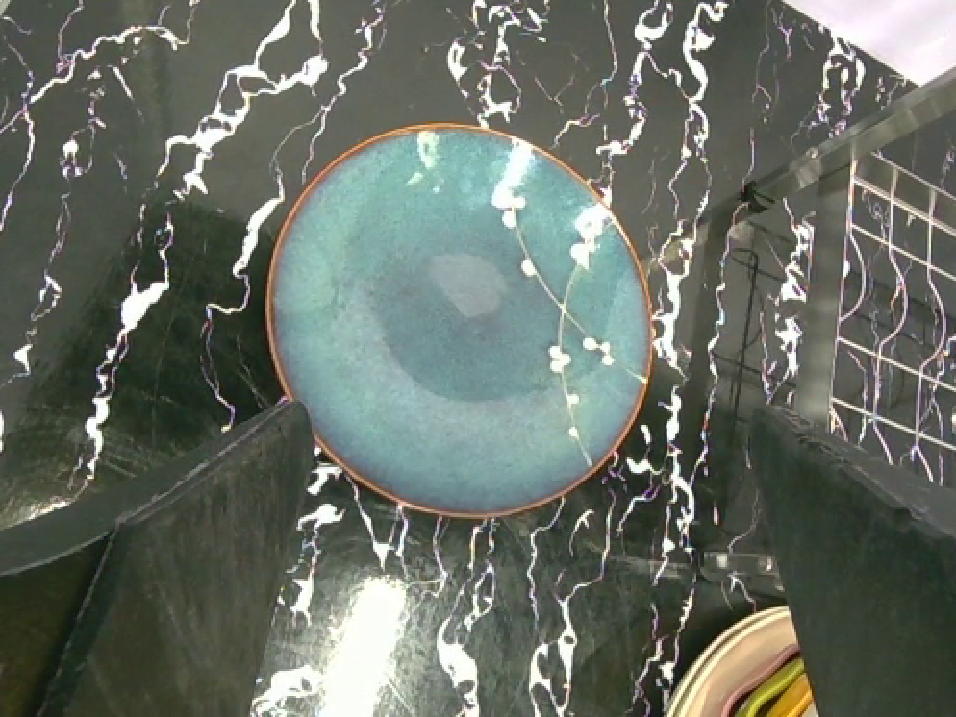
Query: Would you say the blue plate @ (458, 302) is left or right of the gripper?
Result: left
Query: How far must the end effector move forward until its tips are level with the blue plate (cm)? Number only.
Result: 20.1
